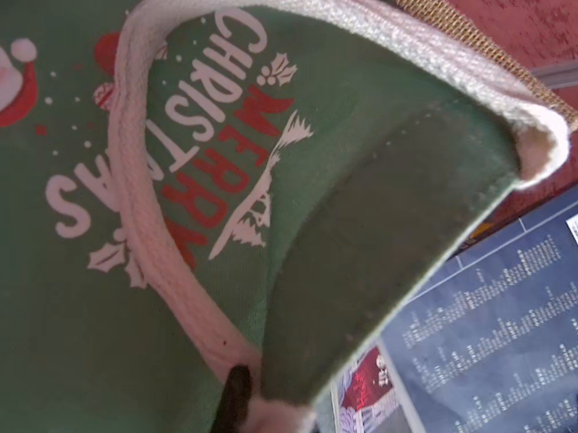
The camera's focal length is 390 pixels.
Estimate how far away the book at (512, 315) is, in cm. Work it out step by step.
Actual span ≈ 12.8 cm
Opposite edges: (471, 245), (577, 426)
Apparent span = sqrt((577 - 471)^2 + (426 - 245)^2) = 210 px
Distance = focal length * actual span / apparent span = 390 * 12.8 / 210 = 23.8 cm
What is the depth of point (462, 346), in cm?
24.2
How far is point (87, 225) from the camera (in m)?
0.14
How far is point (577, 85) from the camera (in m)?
0.75
